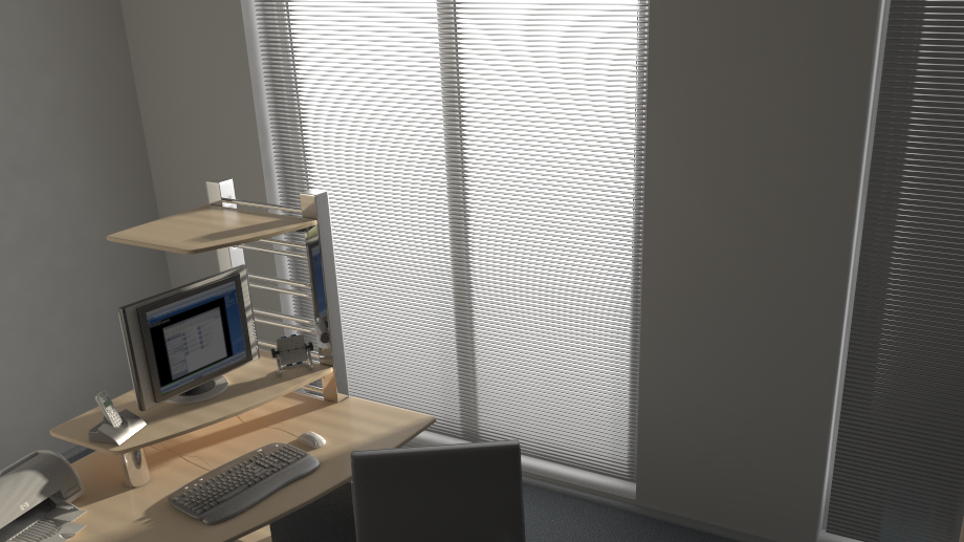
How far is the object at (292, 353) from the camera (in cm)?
353.9
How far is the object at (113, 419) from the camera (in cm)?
309.0
